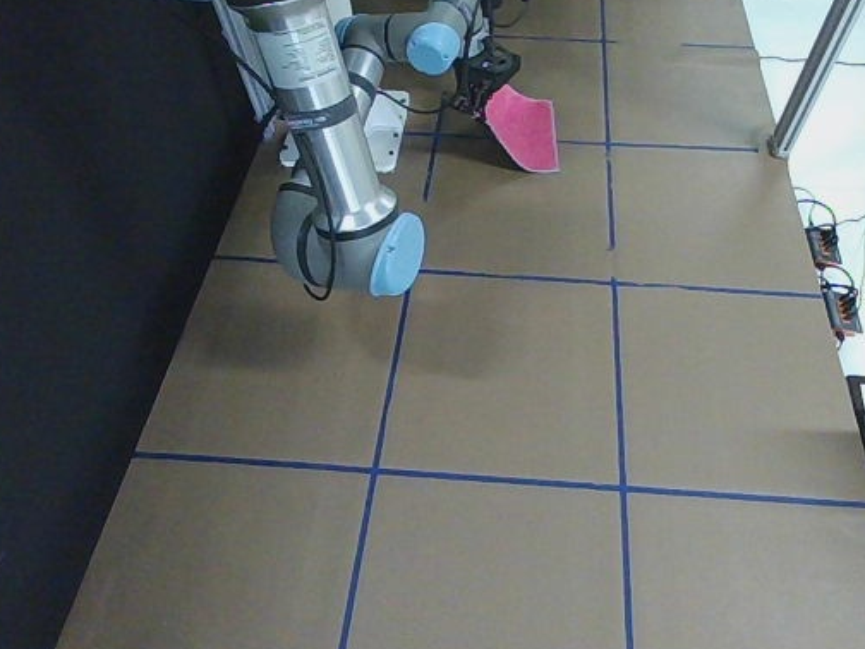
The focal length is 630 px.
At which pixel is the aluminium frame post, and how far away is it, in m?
(824, 64), 1.233 m
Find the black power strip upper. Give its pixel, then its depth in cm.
(822, 239), 138.1 cm
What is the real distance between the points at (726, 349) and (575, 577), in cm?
49.2
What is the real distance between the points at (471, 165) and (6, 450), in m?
0.970
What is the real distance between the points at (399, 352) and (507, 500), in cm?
32.9
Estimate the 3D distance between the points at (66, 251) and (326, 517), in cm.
56.4
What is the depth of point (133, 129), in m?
1.103
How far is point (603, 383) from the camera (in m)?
1.112
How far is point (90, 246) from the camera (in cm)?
101.4
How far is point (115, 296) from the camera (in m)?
1.105
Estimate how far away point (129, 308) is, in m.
1.157
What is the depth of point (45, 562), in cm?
99.8
